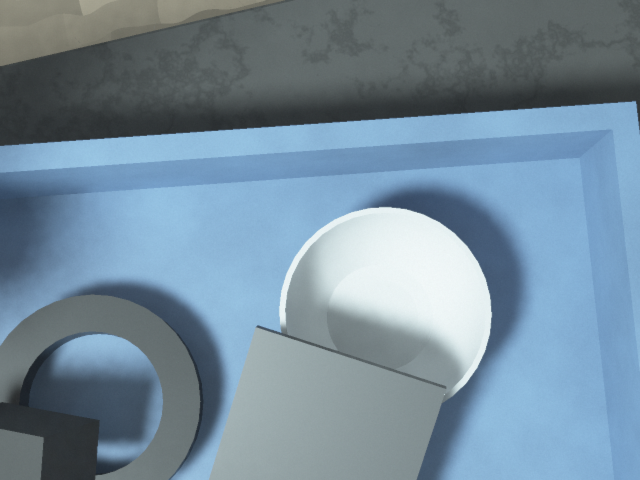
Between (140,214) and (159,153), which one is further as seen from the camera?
(140,214)

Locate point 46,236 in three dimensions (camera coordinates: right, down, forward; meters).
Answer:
(-0.153, -0.002, 0.682)

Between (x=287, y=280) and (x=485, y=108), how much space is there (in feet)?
0.529

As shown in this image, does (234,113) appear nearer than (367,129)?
No

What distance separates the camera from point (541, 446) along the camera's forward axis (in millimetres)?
673

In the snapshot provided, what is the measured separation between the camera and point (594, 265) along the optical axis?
680mm

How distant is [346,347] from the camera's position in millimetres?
674

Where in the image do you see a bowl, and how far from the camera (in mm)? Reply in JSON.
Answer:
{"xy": [391, 295], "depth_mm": 678}

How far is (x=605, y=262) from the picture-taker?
25.86 inches

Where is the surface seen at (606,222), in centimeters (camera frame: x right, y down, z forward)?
(15.3, -0.9, 64.9)

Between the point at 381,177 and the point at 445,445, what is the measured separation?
154 mm

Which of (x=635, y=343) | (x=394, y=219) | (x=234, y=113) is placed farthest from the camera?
(x=234, y=113)

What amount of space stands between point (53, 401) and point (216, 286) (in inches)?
4.30

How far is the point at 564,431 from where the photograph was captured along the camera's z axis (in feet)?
2.213

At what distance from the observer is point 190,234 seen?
0.684m

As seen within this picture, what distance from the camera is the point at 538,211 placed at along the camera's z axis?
0.691 metres

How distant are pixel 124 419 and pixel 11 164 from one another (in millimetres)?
155

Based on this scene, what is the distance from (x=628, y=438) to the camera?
63.7 cm
